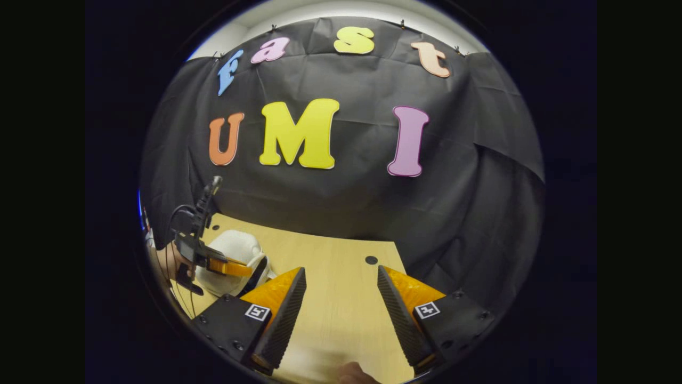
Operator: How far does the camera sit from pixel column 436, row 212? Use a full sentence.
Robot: The depth at pixel column 436, row 212 is 30.0 inches.
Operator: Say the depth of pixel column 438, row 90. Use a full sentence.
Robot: The photo places pixel column 438, row 90 at a depth of 19.4 inches.
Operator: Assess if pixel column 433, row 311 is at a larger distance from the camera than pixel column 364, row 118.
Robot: Nope.
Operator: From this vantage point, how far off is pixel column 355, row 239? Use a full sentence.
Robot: The camera is separated from pixel column 355, row 239 by 33.8 inches.
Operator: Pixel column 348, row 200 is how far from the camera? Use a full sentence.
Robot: Pixel column 348, row 200 appears at a camera distance of 30.2 inches.
